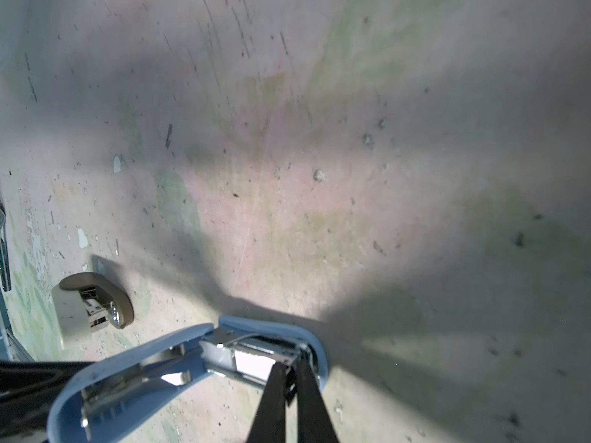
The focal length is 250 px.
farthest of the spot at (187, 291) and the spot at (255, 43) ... The spot at (187, 291)
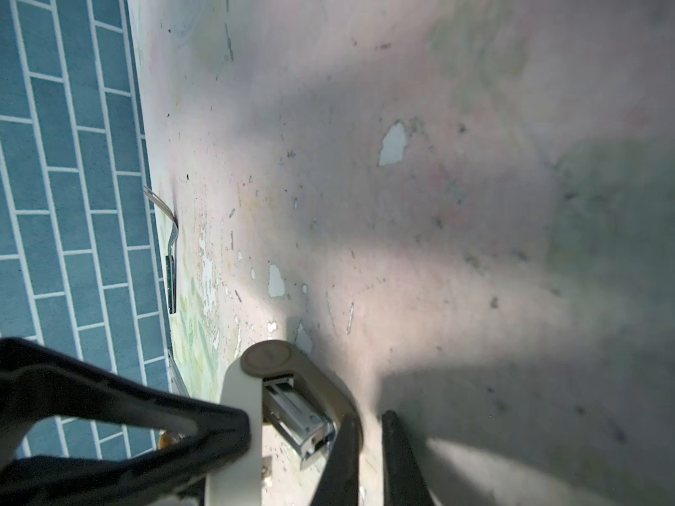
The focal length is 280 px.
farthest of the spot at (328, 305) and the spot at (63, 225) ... The spot at (63, 225)
